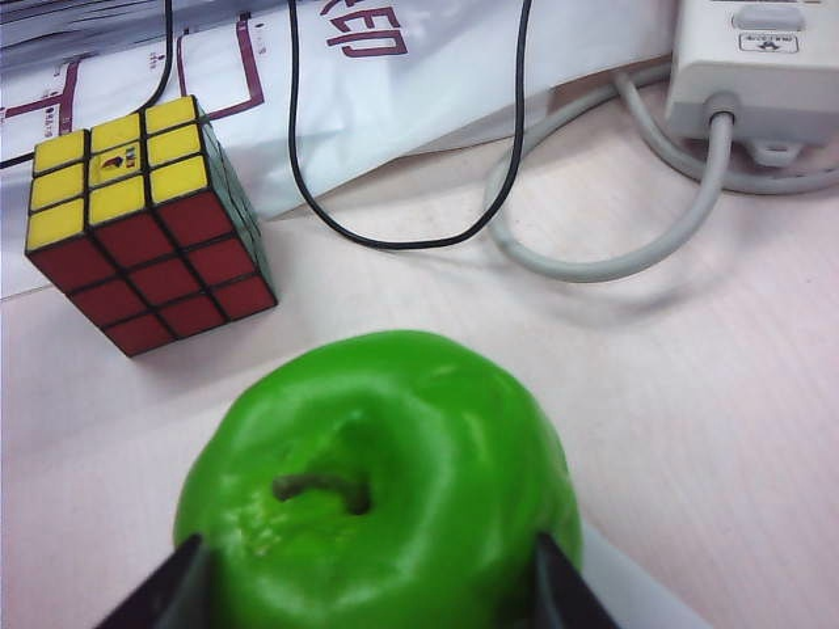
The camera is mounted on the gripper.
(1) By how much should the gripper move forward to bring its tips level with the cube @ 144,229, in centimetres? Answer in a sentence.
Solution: Depth-wise, along the approach, the cube @ 144,229 lies in front of the fingers by 10.5 centimetres.
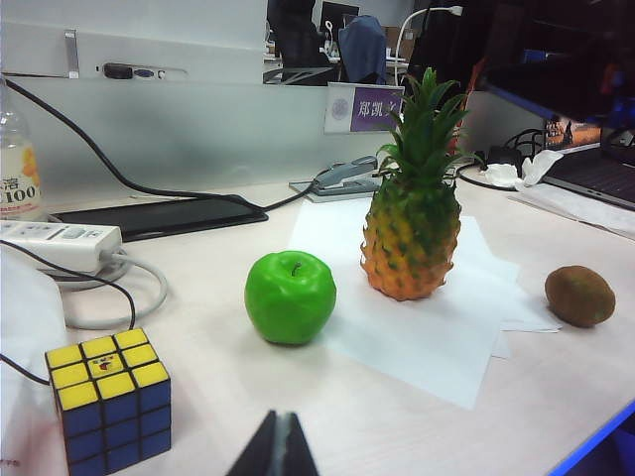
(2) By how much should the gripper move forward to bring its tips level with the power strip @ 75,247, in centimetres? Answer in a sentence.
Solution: Depth-wise, along the approach, the power strip @ 75,247 lies in front of the fingers by 30.2 centimetres.
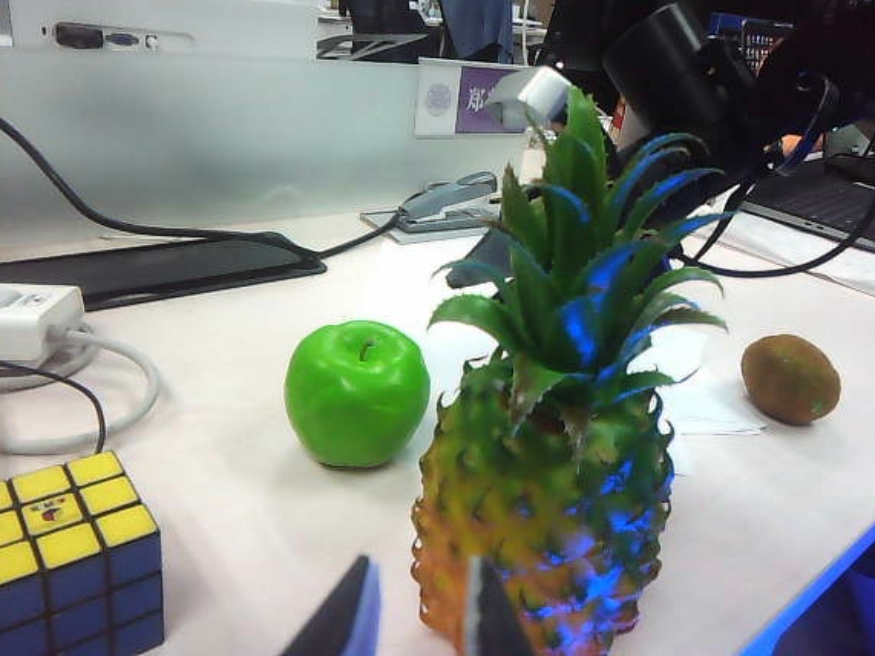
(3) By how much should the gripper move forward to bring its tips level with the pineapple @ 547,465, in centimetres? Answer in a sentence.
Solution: Depth-wise, along the approach, the pineapple @ 547,465 lies in front of the fingers by 11.5 centimetres.
